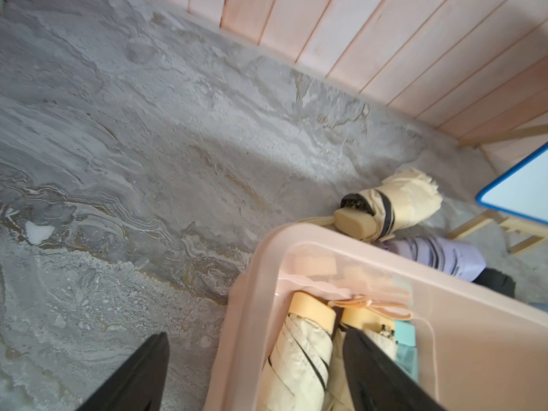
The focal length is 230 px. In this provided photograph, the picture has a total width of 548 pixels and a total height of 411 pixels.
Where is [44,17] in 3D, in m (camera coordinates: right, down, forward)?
(-0.253, -0.194, 0.238)

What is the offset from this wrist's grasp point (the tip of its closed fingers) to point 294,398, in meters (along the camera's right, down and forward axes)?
(0.025, 0.109, 0.110)

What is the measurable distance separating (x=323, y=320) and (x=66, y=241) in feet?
0.85

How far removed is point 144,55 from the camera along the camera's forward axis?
0.27 metres

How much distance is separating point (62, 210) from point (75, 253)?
1.59 inches

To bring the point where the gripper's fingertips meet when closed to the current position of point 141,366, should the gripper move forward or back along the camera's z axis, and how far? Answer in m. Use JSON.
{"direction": "back", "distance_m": 0.025}

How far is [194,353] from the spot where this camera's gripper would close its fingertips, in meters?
0.16

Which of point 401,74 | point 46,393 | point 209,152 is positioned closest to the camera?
point 46,393

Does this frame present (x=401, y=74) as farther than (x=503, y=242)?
No

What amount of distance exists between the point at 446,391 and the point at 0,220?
45.8 centimetres

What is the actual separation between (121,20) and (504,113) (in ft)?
2.21

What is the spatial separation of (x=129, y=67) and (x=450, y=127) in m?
0.61

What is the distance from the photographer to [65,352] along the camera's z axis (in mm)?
174

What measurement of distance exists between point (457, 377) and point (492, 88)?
45.2 centimetres

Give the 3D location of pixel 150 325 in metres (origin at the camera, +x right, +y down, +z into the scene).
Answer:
(-0.116, 0.105, 0.203)

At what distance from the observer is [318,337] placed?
0.23 metres

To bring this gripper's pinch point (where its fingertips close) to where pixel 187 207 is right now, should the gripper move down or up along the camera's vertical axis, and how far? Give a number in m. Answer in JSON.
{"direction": "up", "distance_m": 0.050}

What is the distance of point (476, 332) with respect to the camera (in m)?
0.24

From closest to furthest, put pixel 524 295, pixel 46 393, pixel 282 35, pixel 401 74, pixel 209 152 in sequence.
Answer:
pixel 46 393 → pixel 209 152 → pixel 282 35 → pixel 401 74 → pixel 524 295

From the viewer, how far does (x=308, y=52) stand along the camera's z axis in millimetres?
388

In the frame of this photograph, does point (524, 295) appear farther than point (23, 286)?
Yes

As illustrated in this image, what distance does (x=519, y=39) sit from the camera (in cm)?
37.2

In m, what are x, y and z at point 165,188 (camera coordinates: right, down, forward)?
(-0.119, -0.017, 0.242)

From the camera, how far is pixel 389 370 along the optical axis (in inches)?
2.78

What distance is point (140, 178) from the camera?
0.769ft

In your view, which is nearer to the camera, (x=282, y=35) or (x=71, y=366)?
(x=71, y=366)

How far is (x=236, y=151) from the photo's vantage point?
29.1 cm
